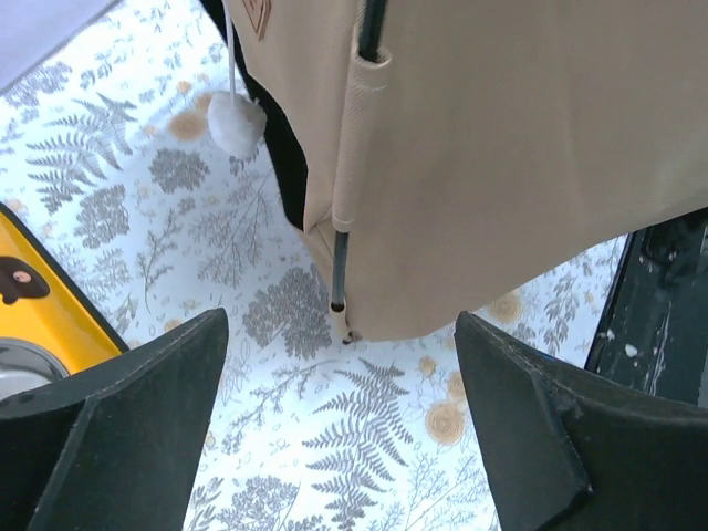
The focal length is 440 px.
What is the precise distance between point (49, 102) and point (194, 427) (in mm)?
514

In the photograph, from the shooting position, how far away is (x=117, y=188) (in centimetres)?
45.5

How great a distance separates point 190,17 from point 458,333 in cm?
58.3

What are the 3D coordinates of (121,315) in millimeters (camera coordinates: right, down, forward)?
(-213, 44, 410)

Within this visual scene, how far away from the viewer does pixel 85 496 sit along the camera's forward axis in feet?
0.233

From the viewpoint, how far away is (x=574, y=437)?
0.074m

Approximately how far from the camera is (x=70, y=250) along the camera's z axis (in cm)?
42.4

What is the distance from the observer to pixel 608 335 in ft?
1.621

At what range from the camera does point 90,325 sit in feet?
1.290

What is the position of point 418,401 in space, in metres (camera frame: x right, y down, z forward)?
(0.073, 0.130, 0.429)

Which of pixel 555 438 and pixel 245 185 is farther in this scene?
pixel 245 185

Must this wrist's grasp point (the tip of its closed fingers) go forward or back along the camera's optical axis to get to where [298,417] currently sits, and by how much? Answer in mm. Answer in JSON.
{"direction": "forward", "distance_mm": 255}

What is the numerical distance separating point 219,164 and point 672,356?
562 millimetres

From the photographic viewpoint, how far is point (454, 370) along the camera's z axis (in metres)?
0.447

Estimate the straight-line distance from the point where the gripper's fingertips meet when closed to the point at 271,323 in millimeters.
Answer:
293

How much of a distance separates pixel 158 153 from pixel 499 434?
1.555ft

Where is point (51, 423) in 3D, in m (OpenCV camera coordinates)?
(-0.042, 0.022, 0.062)

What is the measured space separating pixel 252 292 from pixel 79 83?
322 millimetres

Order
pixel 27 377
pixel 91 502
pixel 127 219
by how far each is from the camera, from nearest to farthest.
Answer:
pixel 91 502 < pixel 27 377 < pixel 127 219

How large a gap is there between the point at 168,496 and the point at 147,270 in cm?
36.6

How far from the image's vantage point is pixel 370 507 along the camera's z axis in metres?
0.388

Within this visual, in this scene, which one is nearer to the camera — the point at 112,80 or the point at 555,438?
the point at 555,438

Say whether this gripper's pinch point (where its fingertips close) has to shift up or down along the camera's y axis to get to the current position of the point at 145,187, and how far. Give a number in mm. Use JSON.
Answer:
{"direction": "up", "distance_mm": 105}

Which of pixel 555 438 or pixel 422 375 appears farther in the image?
pixel 422 375

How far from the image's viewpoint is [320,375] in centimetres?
42.2

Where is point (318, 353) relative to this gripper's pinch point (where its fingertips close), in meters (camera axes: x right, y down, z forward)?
(-0.025, 0.065, 0.280)

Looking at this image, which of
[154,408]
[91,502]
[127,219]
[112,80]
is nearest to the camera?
[91,502]
